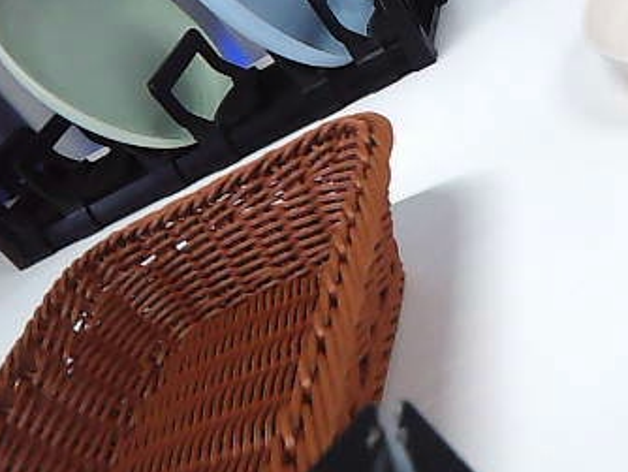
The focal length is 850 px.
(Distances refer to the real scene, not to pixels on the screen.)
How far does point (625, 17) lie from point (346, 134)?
16.0 centimetres

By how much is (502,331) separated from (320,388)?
9.7 centimetres

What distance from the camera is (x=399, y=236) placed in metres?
0.416

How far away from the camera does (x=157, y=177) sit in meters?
0.675

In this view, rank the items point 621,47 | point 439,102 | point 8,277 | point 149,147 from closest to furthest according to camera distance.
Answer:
point 621,47 < point 439,102 < point 149,147 < point 8,277

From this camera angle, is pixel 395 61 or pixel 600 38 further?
pixel 395 61

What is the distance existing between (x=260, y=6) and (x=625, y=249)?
0.361 metres

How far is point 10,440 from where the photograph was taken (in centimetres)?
35.1

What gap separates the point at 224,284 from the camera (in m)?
0.425

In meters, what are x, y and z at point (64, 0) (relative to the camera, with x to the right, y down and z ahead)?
(-0.193, -0.184, 0.693)

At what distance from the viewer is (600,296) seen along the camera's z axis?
295 millimetres

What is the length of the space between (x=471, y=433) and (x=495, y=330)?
0.162 ft

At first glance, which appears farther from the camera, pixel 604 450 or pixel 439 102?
pixel 439 102

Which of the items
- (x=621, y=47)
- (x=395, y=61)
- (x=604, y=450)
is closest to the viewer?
(x=604, y=450)

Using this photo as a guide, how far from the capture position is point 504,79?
0.485 meters

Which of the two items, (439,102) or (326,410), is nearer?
(326,410)

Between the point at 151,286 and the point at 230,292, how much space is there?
0.136 ft

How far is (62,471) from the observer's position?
35.8 cm

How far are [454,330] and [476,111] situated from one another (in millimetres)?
181

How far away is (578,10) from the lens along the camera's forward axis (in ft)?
1.633

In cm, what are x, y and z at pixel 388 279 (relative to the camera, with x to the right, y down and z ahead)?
(3.0, 1.8, 34.6)

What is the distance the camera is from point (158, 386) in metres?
0.403

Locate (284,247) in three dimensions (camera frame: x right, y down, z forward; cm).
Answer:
(-1.4, 0.5, 40.7)
